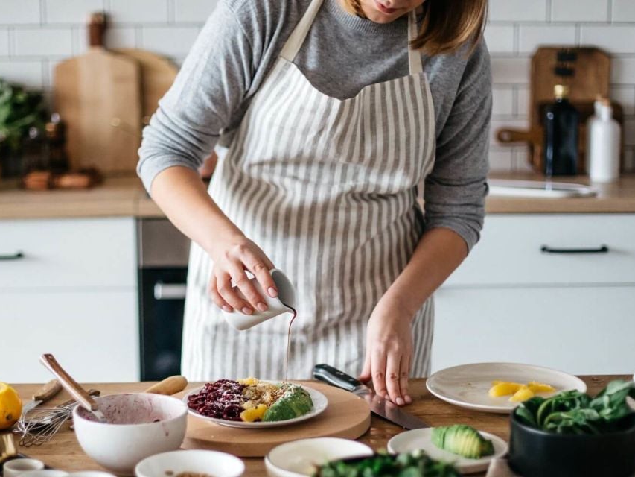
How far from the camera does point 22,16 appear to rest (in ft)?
10.3

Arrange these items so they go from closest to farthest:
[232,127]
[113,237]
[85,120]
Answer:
[232,127]
[113,237]
[85,120]

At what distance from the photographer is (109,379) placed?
271 cm

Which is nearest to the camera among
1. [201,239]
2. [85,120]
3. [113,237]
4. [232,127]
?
[201,239]

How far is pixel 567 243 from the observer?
277 centimetres

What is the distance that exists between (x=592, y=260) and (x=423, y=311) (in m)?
1.04

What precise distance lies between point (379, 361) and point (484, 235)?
135cm

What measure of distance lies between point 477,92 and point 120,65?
65.2 inches

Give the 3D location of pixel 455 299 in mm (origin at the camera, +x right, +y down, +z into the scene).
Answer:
(381, 170, 2780)

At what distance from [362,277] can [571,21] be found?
1.81m

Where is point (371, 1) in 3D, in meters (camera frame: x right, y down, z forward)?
(0.09, -0.39, 1.65)

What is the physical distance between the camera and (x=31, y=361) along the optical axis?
2716mm

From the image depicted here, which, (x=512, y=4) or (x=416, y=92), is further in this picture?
(x=512, y=4)

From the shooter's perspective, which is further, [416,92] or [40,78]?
[40,78]

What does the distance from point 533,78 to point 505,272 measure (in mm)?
821

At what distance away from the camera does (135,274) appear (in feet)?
8.81

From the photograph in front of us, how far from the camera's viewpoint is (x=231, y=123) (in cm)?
179

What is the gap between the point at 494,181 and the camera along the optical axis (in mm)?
2995

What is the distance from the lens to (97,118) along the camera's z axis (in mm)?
3180

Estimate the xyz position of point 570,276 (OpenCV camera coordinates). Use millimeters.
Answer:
(699, 106, 2785)

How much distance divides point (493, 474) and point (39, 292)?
1868 mm

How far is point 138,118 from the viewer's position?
10.4 feet

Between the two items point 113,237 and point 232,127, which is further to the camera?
point 113,237
